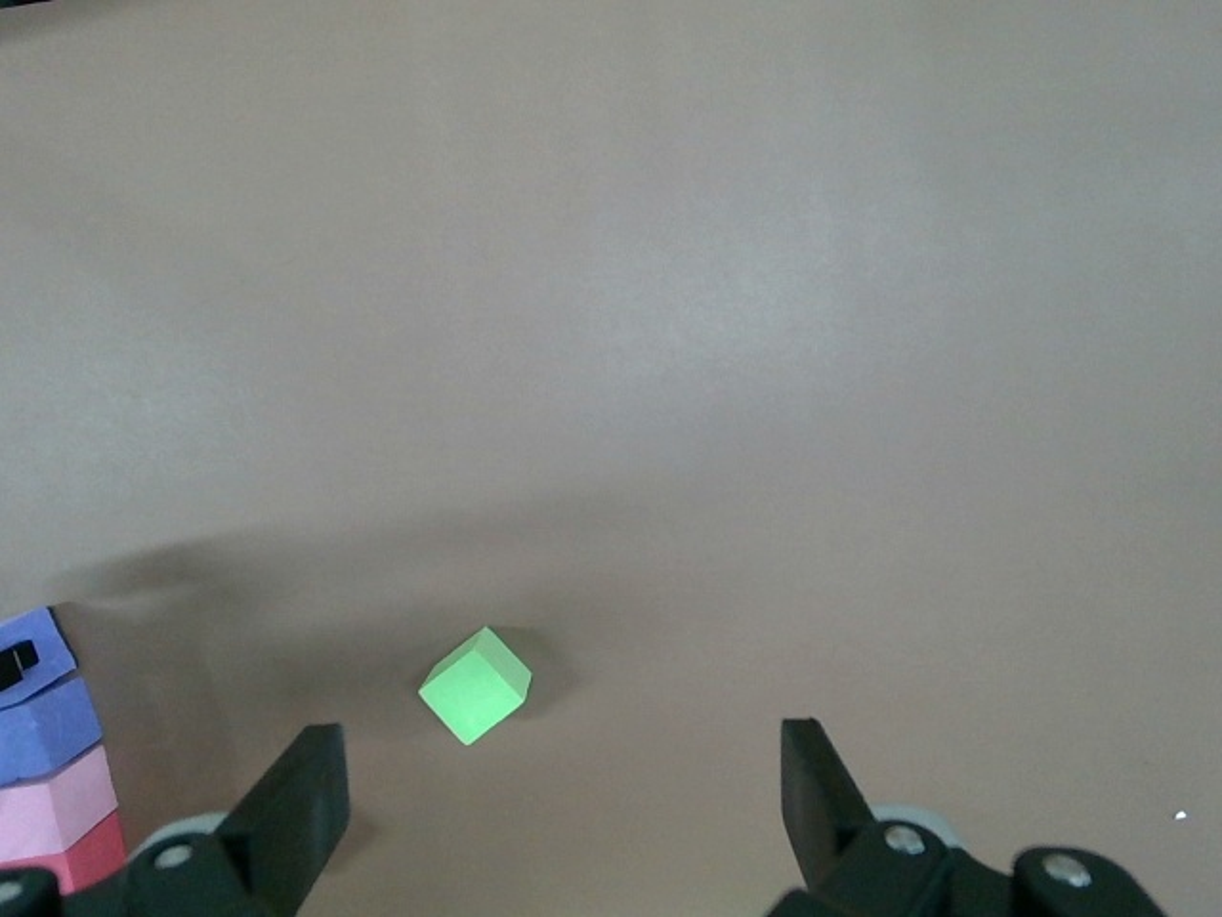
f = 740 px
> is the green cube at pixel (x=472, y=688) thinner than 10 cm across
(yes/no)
Yes.
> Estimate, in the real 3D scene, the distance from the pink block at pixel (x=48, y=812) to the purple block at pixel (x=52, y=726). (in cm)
Estimated: 6.5 cm.
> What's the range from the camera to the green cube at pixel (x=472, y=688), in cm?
It's about 57.9 cm away.
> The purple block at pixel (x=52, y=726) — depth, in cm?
Roughly 60.0 cm.
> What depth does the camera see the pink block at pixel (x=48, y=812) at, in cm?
It's 58.5 cm away.
